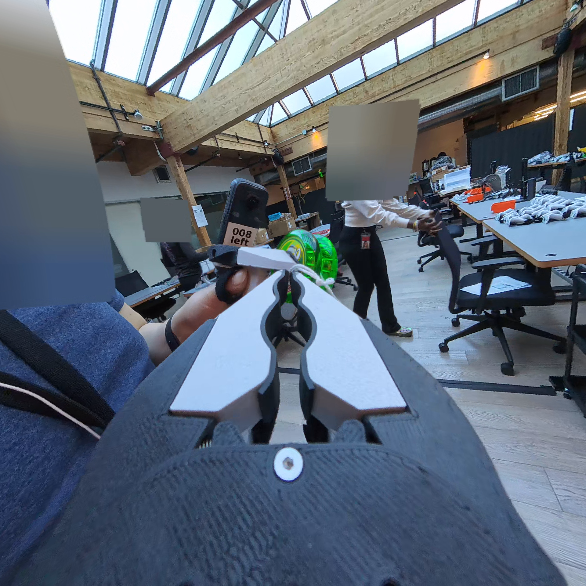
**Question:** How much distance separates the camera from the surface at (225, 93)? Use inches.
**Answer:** 155.1 in

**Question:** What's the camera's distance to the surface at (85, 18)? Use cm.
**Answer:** 342.4 cm

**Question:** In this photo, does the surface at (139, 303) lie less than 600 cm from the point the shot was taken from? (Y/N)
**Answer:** Y

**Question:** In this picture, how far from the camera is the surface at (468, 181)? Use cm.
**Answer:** 481.5 cm

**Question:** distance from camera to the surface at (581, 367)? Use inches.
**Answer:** 55.4 in

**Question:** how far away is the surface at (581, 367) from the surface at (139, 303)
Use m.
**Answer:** 3.745 m

